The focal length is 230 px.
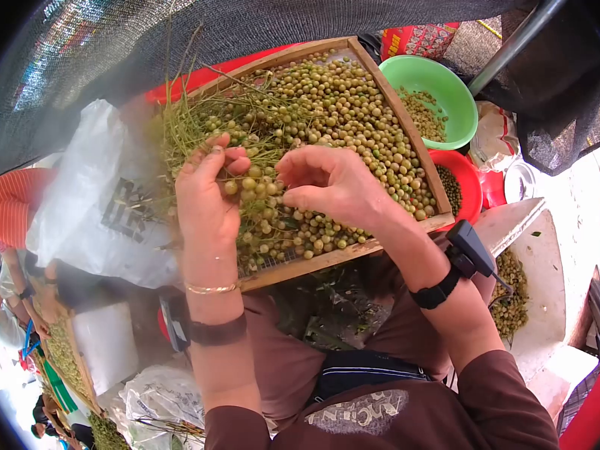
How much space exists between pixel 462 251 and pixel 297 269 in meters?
0.27

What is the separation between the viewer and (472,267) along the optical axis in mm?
197

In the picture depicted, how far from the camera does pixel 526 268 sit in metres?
0.46

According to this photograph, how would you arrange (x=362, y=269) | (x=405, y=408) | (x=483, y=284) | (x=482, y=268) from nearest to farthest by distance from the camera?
(x=405, y=408) < (x=482, y=268) < (x=483, y=284) < (x=362, y=269)

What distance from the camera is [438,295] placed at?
8.17 inches

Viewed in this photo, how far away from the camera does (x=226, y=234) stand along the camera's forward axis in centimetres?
21.1

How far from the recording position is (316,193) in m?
0.21

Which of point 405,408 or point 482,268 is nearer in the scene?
point 405,408

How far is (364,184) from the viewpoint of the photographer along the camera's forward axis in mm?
200

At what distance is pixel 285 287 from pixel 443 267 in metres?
0.52

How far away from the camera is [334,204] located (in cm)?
20.0

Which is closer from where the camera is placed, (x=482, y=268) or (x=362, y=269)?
(x=482, y=268)

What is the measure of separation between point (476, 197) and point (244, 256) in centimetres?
67.7

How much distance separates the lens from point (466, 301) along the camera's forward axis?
19.5cm

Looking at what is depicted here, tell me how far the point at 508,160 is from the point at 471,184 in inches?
6.76

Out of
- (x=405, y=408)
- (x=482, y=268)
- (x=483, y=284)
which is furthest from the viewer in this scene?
(x=483, y=284)

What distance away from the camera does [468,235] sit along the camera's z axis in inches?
7.86

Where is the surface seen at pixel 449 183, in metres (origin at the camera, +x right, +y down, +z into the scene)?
(0.487, -0.142, 0.635)

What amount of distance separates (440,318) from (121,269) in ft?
2.00

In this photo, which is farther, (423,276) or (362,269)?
(362,269)

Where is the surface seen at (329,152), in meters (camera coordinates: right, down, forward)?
(0.027, -0.067, 0.206)

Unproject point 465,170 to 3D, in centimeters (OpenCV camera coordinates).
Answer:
(52.7, -18.3, 58.6)

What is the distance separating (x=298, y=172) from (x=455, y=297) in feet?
0.72
